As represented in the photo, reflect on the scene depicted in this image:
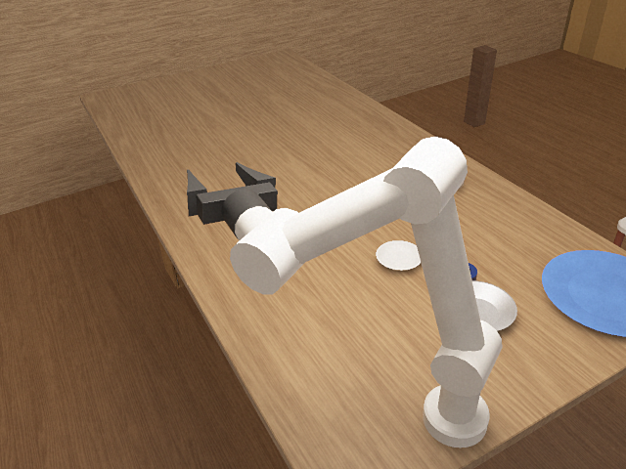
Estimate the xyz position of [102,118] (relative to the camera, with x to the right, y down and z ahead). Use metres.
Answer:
(-0.757, -0.416, 2.007)

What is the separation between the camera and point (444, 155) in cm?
70.9

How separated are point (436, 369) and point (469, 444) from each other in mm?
166

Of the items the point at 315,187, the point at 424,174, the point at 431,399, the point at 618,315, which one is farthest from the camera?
the point at 315,187

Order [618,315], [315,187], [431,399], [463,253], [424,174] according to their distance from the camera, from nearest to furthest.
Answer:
1. [424,174]
2. [463,253]
3. [431,399]
4. [618,315]
5. [315,187]

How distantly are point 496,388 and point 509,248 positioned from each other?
424 millimetres

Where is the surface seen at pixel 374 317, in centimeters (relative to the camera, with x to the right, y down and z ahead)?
(12.8, 17.3, 117.0)

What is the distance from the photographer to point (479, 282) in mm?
1208

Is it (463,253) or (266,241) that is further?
(463,253)

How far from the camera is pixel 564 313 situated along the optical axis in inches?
44.65

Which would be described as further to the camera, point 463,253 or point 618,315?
point 618,315

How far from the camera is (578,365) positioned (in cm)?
104.9

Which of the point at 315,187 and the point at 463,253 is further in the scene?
the point at 315,187

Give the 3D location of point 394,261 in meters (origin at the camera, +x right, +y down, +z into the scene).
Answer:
(0.191, 0.063, 1.306)

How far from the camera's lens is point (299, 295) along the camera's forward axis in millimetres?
1231

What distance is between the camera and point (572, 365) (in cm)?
104.9

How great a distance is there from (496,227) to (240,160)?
2.574 ft

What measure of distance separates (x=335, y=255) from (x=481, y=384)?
1.907ft

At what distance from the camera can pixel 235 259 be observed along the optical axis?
2.427 feet

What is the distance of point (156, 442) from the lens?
6.242 ft

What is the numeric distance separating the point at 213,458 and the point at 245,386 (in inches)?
37.24

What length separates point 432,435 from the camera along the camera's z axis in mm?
936

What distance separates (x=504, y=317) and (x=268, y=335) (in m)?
0.483
